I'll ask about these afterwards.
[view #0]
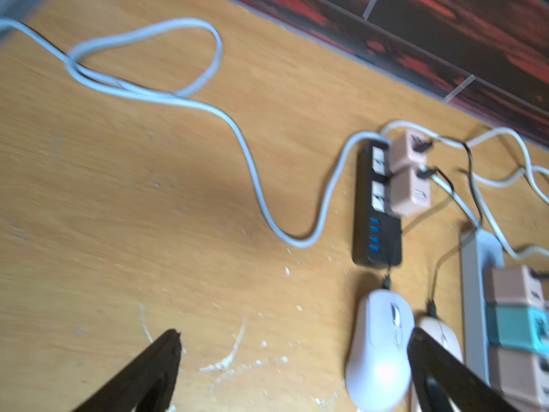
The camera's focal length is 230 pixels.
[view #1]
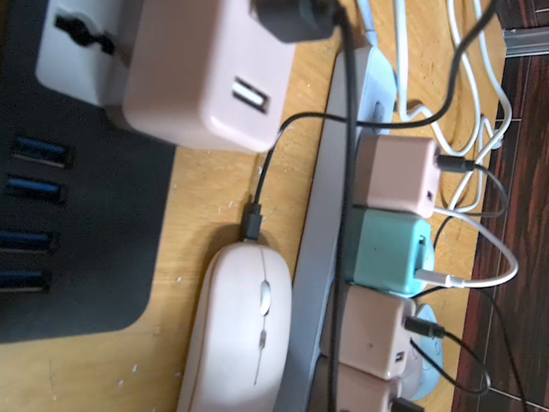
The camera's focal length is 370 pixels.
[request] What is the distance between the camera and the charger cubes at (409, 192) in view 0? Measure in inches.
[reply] Somewhere near 9.4 inches.
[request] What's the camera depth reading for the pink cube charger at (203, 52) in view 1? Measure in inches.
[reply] I'd say 3.5 inches.
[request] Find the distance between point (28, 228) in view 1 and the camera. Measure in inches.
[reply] Roughly 4.0 inches from the viewpoint.
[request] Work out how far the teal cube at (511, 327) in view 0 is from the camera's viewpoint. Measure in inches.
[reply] The teal cube at (511, 327) in view 0 sits about 9.1 inches away.
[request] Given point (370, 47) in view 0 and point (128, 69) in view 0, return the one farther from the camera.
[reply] Point (370, 47) in view 0 is the more distant one.
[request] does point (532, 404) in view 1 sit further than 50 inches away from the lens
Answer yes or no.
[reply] No.
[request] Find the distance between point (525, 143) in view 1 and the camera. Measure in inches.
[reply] About 23.6 inches from the camera.
